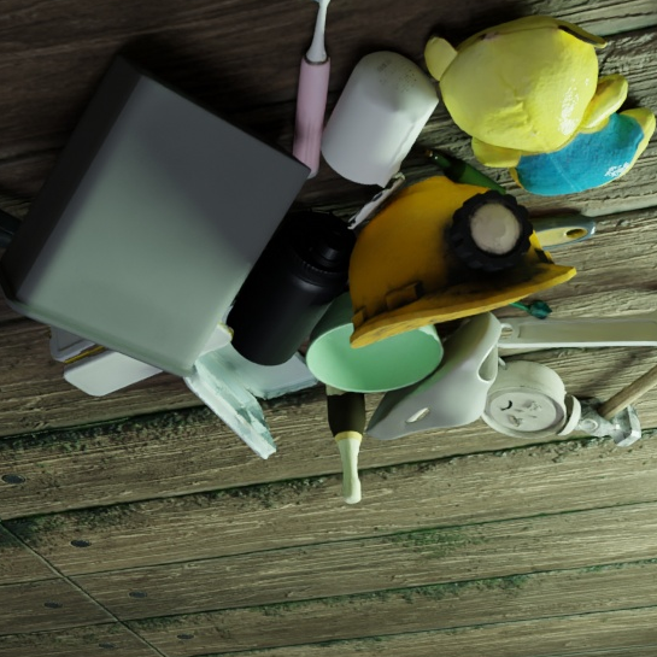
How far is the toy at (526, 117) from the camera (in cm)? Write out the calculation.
Edge pixels: (447, 111), (651, 111)
Real span parallel to the image plane: about 17.5 cm
Span in the image = 651 - 447 = 204 px
Focal length: about 1110 px
Depth = focal length * real span / span in the image = 1110 * 17.5 / 204 = 95.2 cm
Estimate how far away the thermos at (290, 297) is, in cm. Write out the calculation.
Edge pixels: (340, 218), (248, 361)
Real span parallel to the image plane: about 17.6 cm
Span in the image = sqrt((340 - 248)^2 + (361 - 218)^2) = 170 px
Depth = focal length * real span / span in the image = 1110 * 17.6 / 170 = 114.9 cm
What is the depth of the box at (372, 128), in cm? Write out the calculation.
Edge pixels: (430, 78), (351, 226)
Real span parallel to the image plane: about 14.9 cm
Span in the image = sqrt((430 - 351)^2 + (226 - 78)^2) = 168 px
Depth = focal length * real span / span in the image = 1110 * 14.9 / 168 = 98.4 cm
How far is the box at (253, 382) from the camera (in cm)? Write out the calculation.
Edge pixels: (183, 379), (275, 440)
Real span parallel to the image plane: about 12.9 cm
Span in the image = sqrt((275 - 183)^2 + (440 - 379)^2) = 110 px
Depth = focal length * real span / span in the image = 1110 * 12.9 / 110 = 130.2 cm
